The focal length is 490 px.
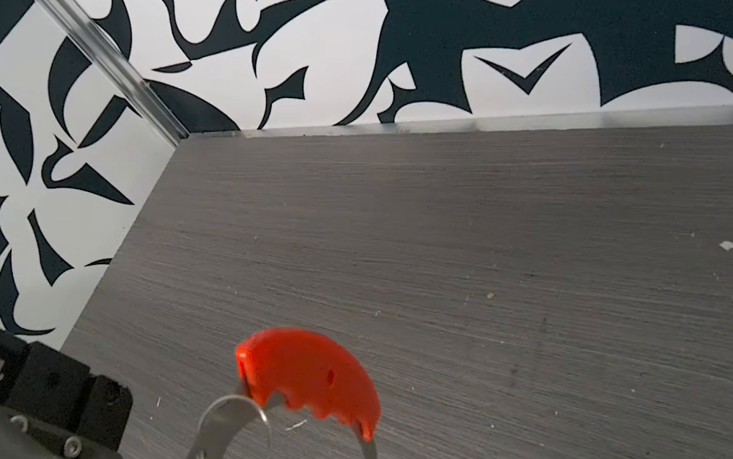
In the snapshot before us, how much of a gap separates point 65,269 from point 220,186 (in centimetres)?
29.4

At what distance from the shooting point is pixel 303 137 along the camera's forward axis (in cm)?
66.9

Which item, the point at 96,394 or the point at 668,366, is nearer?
the point at 96,394

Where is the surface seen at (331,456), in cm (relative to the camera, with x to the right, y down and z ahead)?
(-3.4, 18.3, 42.3)

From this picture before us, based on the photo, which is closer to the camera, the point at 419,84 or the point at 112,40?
the point at 419,84

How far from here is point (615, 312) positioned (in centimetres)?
40.5

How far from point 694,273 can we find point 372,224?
267 mm

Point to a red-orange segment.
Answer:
(307, 379)

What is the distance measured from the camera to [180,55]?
0.68 metres

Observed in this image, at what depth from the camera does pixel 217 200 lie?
676 millimetres

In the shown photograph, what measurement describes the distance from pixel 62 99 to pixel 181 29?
23.2 cm

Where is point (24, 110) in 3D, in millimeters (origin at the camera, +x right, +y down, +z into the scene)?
(-508, -165, 629)

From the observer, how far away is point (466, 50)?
0.52 m

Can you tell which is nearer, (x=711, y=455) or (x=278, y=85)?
(x=711, y=455)

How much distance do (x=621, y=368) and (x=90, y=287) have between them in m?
0.73

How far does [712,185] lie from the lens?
43.1 cm

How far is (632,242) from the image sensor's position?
429mm

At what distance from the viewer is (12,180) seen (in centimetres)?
62.3
